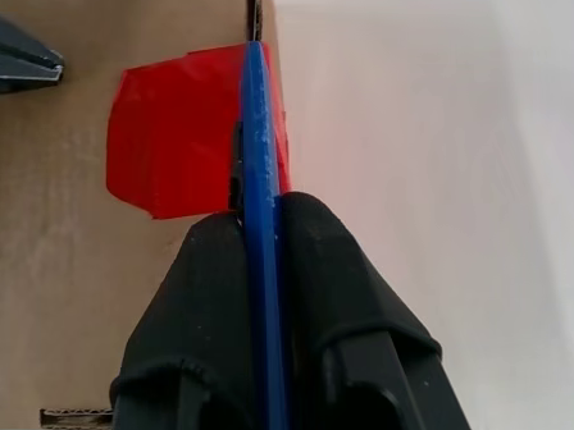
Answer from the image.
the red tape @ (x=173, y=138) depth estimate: 12 centimeters
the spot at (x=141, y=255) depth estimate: 11 centimeters
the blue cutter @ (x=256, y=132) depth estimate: 9 centimeters
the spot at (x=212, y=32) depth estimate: 12 centimeters
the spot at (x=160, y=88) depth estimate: 12 centimeters
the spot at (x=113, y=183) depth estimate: 12 centimeters
